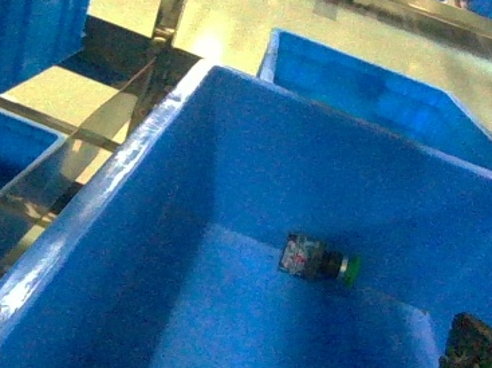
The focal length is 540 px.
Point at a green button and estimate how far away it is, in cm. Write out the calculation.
Location: (321, 257)
Edge pixels: (283, 250), (356, 274)
Size in pixels = sqrt((356 - 283)**2 + (274 - 250)**2) = 77 px
Real size ~ 8.0 cm
Depth = focal length * real size / size in pixels = 540 * 8.0 / 77 = 56.1 cm
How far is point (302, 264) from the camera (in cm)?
56.4
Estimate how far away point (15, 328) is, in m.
0.20
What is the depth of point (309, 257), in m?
0.57
